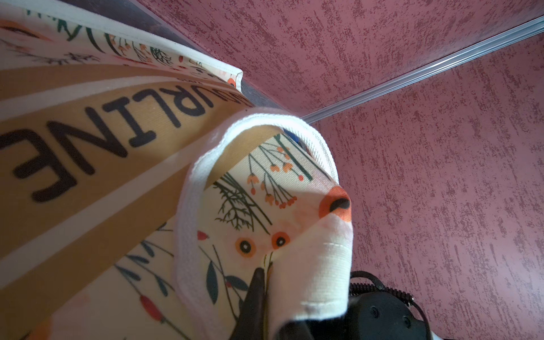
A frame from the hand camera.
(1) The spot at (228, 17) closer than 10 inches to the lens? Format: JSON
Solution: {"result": false}
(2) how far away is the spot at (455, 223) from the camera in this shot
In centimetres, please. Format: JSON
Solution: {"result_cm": 67.1}
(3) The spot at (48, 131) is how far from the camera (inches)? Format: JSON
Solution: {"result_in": 3.5}
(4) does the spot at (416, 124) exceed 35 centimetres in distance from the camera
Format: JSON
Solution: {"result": true}
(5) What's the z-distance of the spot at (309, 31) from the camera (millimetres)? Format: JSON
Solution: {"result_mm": 462}
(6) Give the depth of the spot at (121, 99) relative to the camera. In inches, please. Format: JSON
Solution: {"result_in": 4.3}
